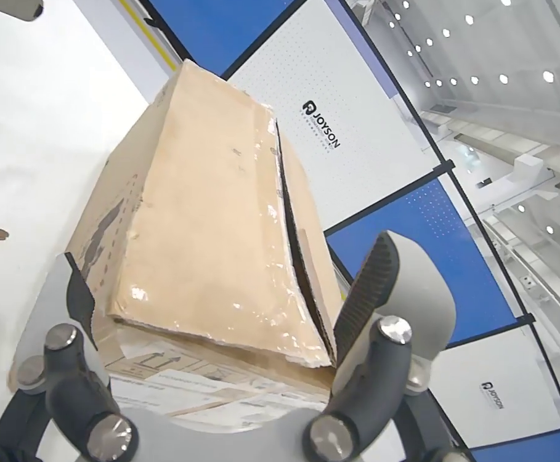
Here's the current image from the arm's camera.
From the viewpoint of this photo, the point at (344, 261) is 280 centimeters away.
From where the picture was taken, the point at (183, 26) is about 216 centimeters away.
The range offset of the point at (491, 398) beyond the point at (210, 2) is 90 centimeters.
Looking through the camera, the point at (379, 200) is about 249 centimeters away.
The point at (460, 282) has a depth from the camera of 264 centimeters.
The distance between the camera and the point at (353, 34) comes out to 203 centimeters.
Straight-line distance, the point at (353, 34) to the point at (379, 200): 122 centimeters.
